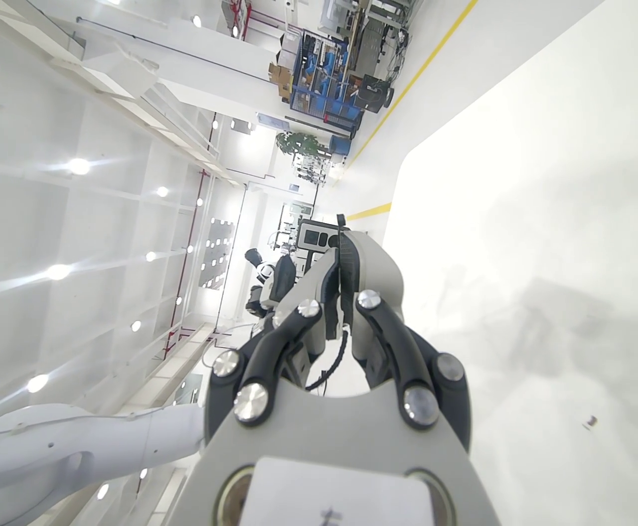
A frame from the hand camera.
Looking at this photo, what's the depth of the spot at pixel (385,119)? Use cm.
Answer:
The depth of the spot at pixel (385,119) is 310.0 centimetres.
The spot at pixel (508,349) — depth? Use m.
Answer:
Relative to the camera, the spot at pixel (508,349) sits at a depth of 0.232 metres.
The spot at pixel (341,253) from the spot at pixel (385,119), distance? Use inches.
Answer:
The vector from the spot at pixel (341,253) to the spot at pixel (385,119) has a length of 139.2 inches.
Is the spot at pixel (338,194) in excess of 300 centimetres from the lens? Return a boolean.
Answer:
true
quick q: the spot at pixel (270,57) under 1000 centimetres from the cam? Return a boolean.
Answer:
true
